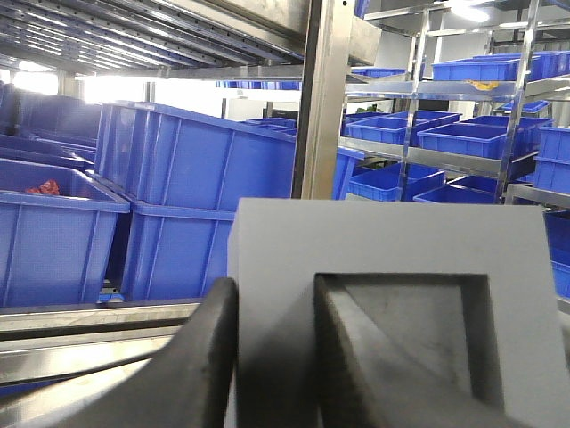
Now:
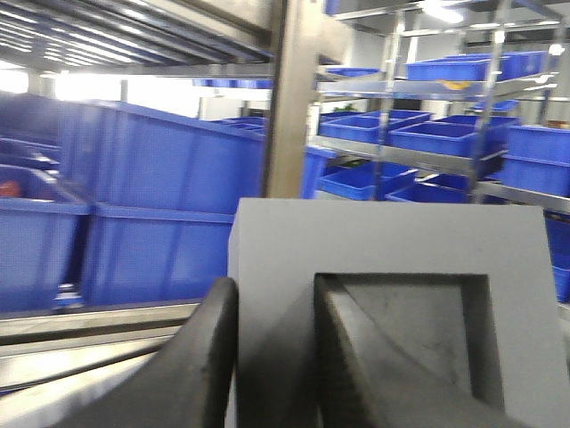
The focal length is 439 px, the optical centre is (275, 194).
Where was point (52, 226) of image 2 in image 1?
[94, 223]
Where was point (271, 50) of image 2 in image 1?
[301, 52]
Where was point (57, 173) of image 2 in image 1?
[93, 173]
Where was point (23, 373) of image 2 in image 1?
[73, 363]
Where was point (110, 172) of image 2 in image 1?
[149, 172]
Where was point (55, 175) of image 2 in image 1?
[92, 174]
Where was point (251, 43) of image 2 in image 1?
[282, 45]
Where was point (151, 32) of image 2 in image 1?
[181, 35]
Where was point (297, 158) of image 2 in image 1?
[330, 159]
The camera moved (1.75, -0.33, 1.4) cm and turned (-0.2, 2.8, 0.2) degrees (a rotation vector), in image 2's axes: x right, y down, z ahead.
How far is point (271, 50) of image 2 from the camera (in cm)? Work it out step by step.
In image 1: (301, 52)
Lens distortion: small
Without the rotation = (301, 52) rotated by (0.2, -2.8, -0.2) degrees = (279, 50)
Disparity in x = 279 - 271 = 8 px, too small to triangulate
Estimated depth: about 89.0 cm
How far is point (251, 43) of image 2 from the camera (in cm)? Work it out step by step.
In image 1: (282, 45)
Lens distortion: small
Without the rotation = (282, 45) rotated by (0.2, -2.8, -0.2) degrees = (260, 43)
Disparity in x = 260 - 251 = 9 px, too small to triangulate
Estimated depth: about 88.4 cm
